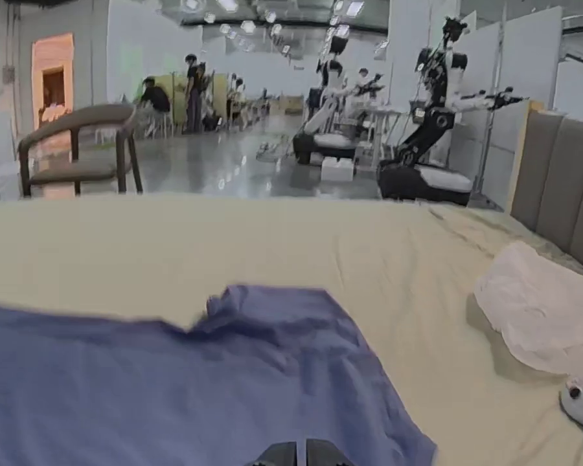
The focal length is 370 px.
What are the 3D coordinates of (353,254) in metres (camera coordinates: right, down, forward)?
(0.119, 0.039, 0.702)

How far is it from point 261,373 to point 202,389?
0.07 metres

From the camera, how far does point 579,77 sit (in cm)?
667.3

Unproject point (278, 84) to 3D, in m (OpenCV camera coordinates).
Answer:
(-0.270, -3.003, 7.099)

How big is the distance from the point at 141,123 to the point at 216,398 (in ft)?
22.99

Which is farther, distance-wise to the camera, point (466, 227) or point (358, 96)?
point (358, 96)

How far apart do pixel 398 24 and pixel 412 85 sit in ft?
3.50

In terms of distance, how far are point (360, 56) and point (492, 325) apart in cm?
772.1

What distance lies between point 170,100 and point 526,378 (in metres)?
7.06

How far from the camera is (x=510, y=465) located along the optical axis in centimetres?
26.0

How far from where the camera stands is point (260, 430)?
309 mm

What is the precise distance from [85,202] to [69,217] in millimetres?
151

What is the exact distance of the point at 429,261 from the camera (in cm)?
68.2

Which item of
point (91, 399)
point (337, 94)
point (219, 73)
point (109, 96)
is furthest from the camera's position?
point (219, 73)

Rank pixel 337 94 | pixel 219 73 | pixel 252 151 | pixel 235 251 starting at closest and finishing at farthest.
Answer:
pixel 235 251, pixel 337 94, pixel 252 151, pixel 219 73

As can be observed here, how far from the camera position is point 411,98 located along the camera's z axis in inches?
218.26

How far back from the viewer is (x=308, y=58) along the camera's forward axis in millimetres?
7201

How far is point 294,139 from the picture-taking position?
417.6 cm

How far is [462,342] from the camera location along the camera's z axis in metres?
0.45

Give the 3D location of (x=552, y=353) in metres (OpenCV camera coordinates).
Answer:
(0.342, 0.147, 0.384)

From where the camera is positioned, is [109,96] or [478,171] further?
[109,96]

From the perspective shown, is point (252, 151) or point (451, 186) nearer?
point (451, 186)

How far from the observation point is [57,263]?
60.9 centimetres
